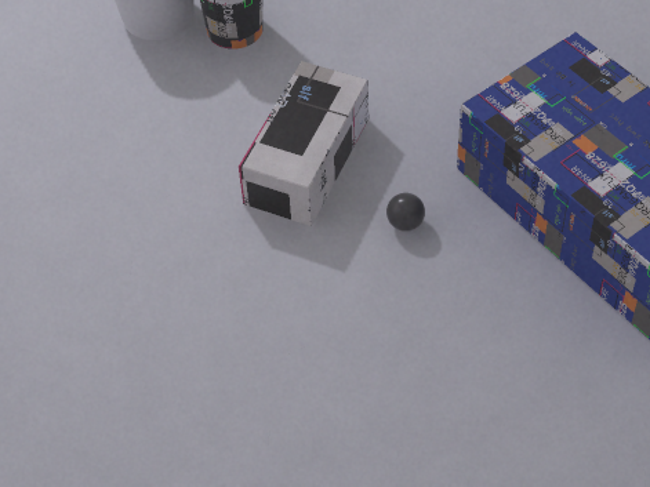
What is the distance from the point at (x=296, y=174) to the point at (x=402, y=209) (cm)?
7.6
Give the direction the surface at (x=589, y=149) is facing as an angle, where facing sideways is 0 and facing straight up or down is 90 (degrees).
90
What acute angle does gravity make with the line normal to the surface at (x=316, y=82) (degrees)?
0
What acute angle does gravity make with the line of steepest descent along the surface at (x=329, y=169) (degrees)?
1
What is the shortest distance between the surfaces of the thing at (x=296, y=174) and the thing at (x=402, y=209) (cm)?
4.7
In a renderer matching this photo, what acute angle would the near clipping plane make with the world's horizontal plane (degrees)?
36
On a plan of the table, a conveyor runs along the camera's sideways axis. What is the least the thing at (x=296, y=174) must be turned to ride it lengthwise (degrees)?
67
